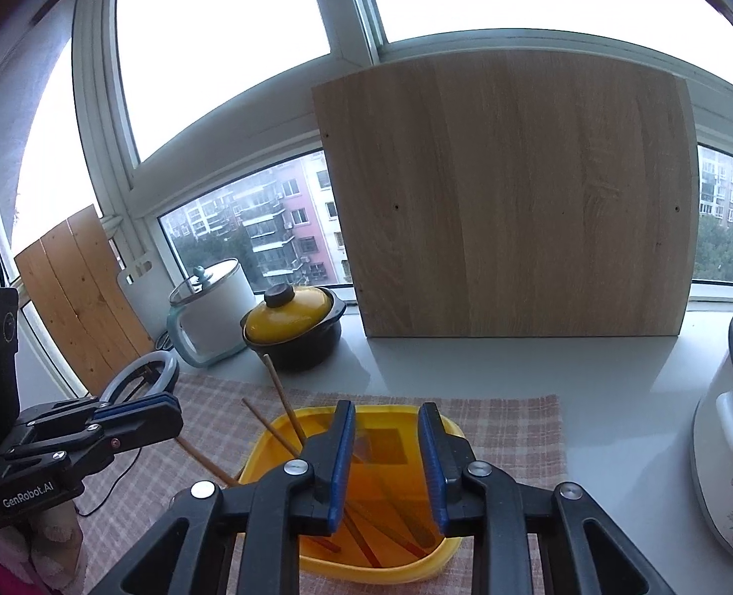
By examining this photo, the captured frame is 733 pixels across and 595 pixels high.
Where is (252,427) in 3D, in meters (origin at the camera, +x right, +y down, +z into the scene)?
(-0.168, 0.184, 0.397)

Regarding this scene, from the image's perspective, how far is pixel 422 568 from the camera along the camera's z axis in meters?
0.104

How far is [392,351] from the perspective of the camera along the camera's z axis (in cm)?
47.2

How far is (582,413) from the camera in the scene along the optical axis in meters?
0.279

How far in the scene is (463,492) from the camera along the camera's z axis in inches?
2.68

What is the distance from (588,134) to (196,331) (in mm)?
699

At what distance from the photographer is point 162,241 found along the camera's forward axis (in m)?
0.734

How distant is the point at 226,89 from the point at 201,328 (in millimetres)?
472

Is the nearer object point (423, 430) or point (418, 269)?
point (423, 430)

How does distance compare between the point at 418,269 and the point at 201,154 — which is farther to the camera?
the point at 201,154

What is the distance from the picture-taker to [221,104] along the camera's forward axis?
1.511 ft

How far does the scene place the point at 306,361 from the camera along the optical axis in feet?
1.544

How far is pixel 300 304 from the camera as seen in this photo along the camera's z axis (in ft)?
1.555

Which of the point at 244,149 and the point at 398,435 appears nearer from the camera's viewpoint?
the point at 398,435

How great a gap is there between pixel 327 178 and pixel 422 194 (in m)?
0.232

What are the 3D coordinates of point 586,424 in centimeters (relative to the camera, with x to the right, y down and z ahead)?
(25.2, 14.0, 26.6)

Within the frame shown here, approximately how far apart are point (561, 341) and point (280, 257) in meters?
0.587

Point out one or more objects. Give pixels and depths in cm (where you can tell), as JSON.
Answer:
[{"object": "white lidded pot", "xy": [214, 308], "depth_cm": 52.8}, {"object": "ring light", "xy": [139, 376]}, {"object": "pink checked cloth", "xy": [504, 425], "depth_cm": 30.3}, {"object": "yellow-lidded black pot", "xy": [292, 324], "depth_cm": 45.0}, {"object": "yellow plastic container", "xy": [267, 453], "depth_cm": 19.8}, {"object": "wooden board", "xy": [511, 195], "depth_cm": 34.9}]
